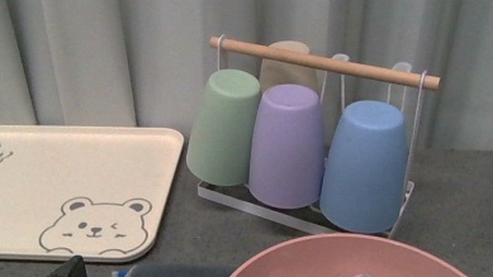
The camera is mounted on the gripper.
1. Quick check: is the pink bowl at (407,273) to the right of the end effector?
yes
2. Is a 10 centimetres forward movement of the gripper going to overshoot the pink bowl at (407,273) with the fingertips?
no
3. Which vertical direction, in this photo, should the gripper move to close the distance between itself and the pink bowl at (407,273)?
down
